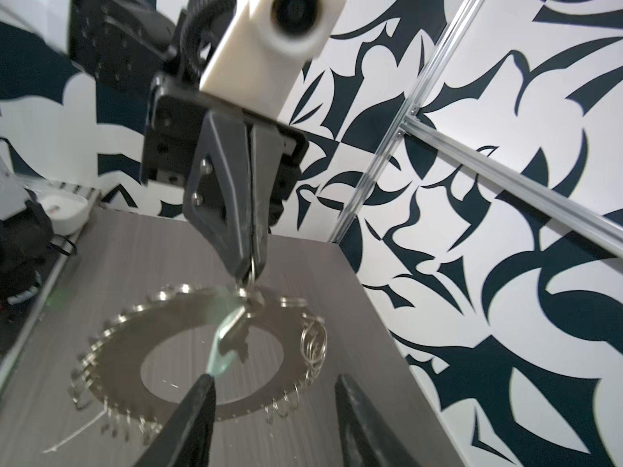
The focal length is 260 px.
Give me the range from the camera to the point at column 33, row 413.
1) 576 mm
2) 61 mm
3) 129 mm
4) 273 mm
4
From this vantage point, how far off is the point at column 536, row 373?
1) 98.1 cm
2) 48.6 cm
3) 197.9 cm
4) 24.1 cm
2
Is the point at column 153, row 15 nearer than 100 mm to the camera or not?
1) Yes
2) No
2
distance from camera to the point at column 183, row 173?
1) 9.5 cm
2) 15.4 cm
2
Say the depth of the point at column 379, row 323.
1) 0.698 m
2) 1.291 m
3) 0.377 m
1
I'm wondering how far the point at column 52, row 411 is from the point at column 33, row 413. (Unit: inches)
0.8 in
